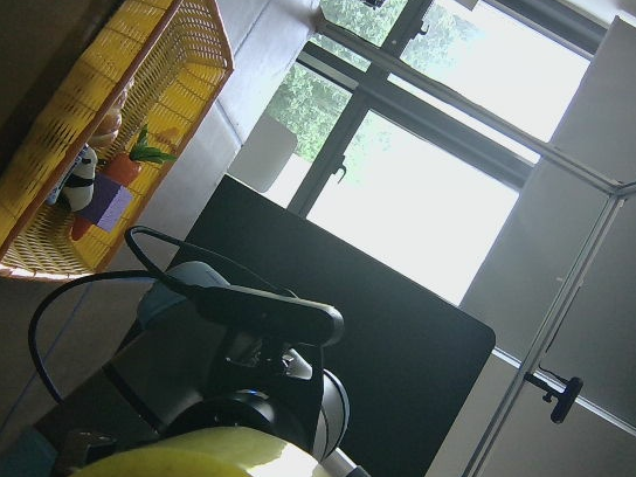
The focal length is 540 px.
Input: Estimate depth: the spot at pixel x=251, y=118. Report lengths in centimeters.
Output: Around 138.1 centimeters.
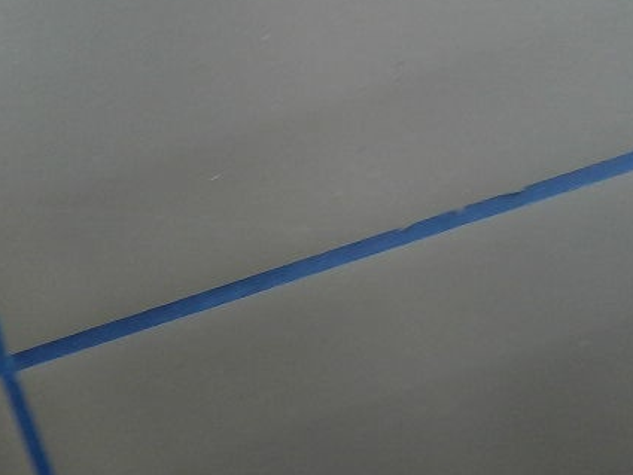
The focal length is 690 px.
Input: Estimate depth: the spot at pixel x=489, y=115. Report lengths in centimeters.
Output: Around 36.7 centimeters.
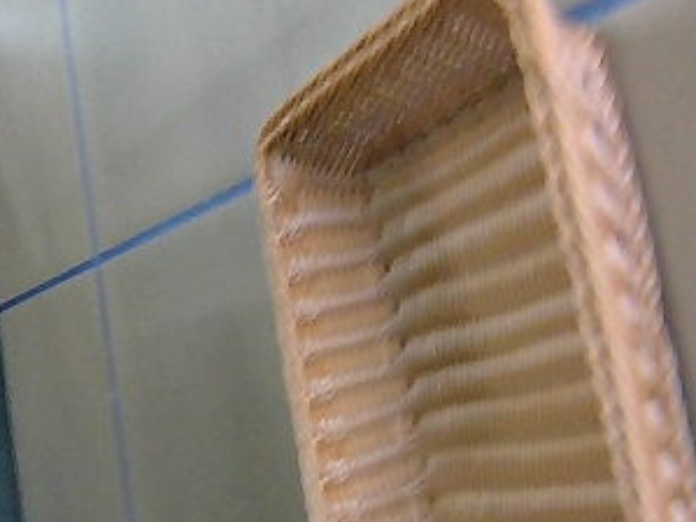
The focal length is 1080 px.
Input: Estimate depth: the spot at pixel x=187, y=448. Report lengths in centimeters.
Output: Around 90.4 centimeters.
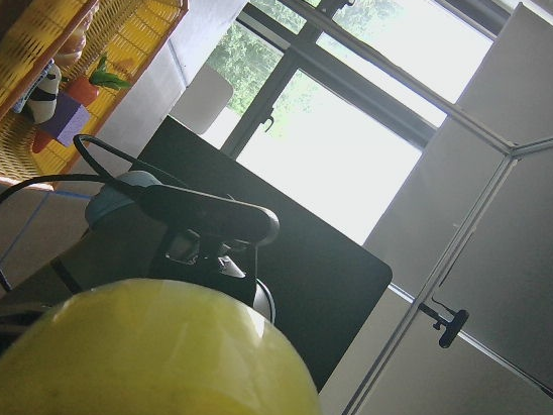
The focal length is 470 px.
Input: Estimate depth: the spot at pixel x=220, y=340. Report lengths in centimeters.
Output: Around 14.5 centimeters.
